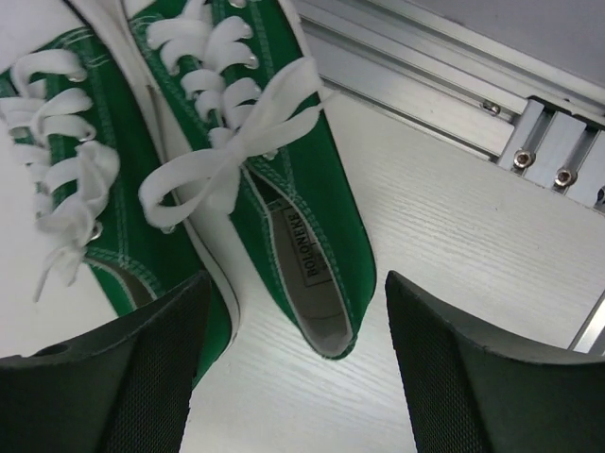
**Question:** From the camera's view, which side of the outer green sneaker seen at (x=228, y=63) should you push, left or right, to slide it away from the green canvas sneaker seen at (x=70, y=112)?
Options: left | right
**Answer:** left

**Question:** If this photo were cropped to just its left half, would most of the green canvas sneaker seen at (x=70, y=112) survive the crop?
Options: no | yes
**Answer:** yes

